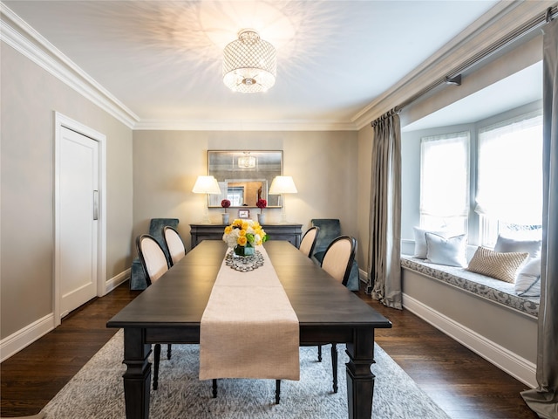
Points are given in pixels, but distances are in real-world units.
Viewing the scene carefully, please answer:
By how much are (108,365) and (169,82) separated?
109 inches

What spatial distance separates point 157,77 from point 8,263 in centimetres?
216

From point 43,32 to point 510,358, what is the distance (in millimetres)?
4367

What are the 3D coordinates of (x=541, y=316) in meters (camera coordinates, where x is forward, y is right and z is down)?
(1.59, 1.59, 0.65)

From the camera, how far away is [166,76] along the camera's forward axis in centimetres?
281

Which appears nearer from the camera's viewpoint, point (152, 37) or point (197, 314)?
point (197, 314)

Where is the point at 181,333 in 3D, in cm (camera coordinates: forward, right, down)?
(102, -38, 48)

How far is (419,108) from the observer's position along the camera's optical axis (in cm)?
297

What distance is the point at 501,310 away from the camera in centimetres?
200

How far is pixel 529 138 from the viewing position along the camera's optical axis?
246 centimetres

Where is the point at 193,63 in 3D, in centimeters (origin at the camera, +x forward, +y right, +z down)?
(253, -83, -140)

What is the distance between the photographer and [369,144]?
13.3 feet

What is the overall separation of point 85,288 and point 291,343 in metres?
3.22

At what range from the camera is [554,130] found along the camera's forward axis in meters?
1.54

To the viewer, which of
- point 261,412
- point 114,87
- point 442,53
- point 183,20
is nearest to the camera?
point 261,412

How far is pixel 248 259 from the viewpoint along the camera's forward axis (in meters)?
1.99

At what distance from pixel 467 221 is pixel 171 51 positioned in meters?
3.58

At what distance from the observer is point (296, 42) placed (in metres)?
2.20

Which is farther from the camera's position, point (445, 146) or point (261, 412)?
point (445, 146)

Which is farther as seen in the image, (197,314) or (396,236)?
(396,236)

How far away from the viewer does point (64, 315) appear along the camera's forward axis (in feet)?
8.95

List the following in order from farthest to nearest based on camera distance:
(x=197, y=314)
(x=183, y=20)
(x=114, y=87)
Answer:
(x=114, y=87), (x=183, y=20), (x=197, y=314)

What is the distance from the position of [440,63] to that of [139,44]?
2.68m
